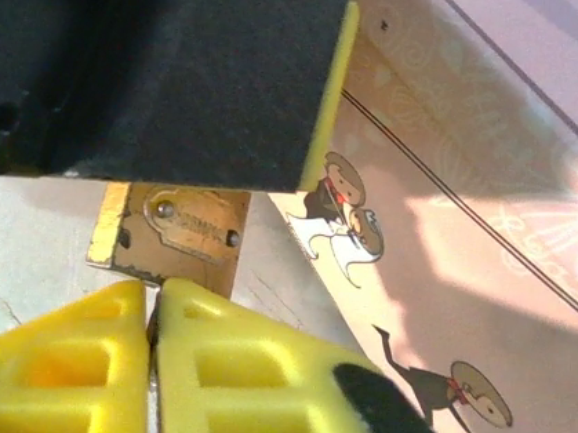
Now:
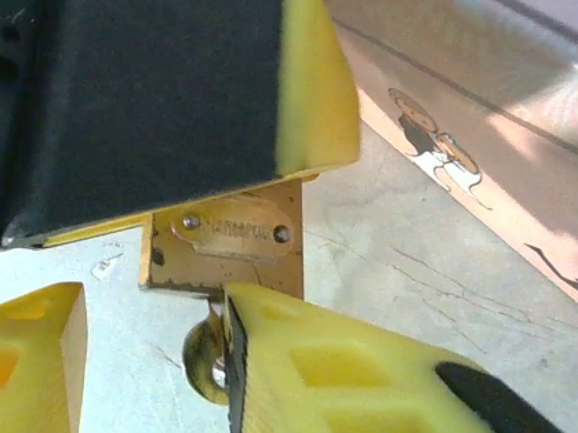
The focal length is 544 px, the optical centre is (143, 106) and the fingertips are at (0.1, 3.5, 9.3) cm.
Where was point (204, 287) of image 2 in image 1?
[160, 278]
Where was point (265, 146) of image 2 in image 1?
[298, 162]
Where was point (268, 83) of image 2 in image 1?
[313, 105]
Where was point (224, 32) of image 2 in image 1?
[298, 43]
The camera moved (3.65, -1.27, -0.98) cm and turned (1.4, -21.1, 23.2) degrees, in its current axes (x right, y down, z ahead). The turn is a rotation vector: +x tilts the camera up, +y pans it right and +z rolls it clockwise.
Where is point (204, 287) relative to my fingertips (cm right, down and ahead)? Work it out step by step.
In image 1: (160, 278)
Lens distortion: small
Corrected for the turn = (160, 278) rotated by (-1.4, 21.1, -23.2) degrees = (449, 246)
Shift in x = 449 - 204 = 245 px
Pixels from centre = 449 - 143 = 306 px
Depth = (focal length · move right - pixels from centre · move ahead) / shift = (544 · 3.65 - 306 · (-0.98)) / 245 = (1985.6 - (-299.88)) / 245 = 2285.48 / 245 = 9.3 cm
Right of the camera = (x - centre x) · depth / focal length = (204 - 143) · 9.3 / 544 = 1.0 cm
Down from the camera = (y - centre y) · depth / focal length = (287 - 106) · 9.3 / 544 = 3.1 cm
From the fingertips = (right, down, depth) - fingertips = (1.0, 3.1, 9.3) - (0.1, 3.5, 9.3) = (0.9, -0.4, 0.0) cm
Is that point where the fingertips would close? yes
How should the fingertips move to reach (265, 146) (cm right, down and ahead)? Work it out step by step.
In image 1: (298, 162)
Lens distortion: small
Corrected for the turn = (298, 162) rotated by (-1.4, 21.1, -23.2) degrees = (563, 63)
Shift in x = 563 - 265 = 298 px
Pixels from centre = 563 - 143 = 420 px
Depth = (focal length · move right - pixels from centre · move ahead) / shift = (544 · 3.65 - 420 · (-0.98)) / 298 = (1985.6 - (-411.6)) / 298 = 2397.2 / 298 = 8.0 cm
Right of the camera = (x - centre x) · depth / focal length = (265 - 143) · 8.0 / 544 = 1.8 cm
Down from the camera = (y - centre y) · depth / focal length = (146 - 106) · 8.0 / 544 = 0.6 cm
From the fingertips = (right, down, depth) - fingertips = (1.8, 0.6, 8.0) - (0.1, 3.5, 9.3) = (1.7, -2.9, -1.3) cm
Is that point where the fingertips would close? no
